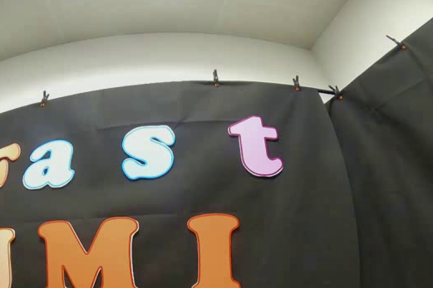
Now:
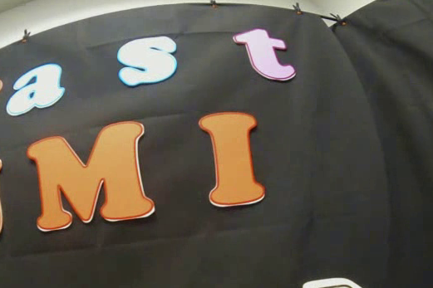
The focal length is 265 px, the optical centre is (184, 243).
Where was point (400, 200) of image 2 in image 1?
out of view
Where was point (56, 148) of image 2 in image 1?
[62, 232]
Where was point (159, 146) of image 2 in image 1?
[151, 242]
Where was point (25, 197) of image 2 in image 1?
[33, 269]
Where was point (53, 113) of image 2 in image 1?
[63, 195]
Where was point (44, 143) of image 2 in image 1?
[53, 224]
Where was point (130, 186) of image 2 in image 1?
[123, 276]
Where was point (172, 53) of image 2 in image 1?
[170, 146]
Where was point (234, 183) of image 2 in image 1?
[214, 280]
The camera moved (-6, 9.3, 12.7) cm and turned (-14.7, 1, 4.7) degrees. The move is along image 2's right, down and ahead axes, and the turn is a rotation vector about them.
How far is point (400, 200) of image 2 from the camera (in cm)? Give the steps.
Same point in image 1: out of view, so can't triangulate
Estimated depth ≈ 65.7 cm
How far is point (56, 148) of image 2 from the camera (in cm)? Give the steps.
Same point in image 1: (62, 232)
Lens distortion: too large to triangulate
Estimated depth ≈ 67.6 cm
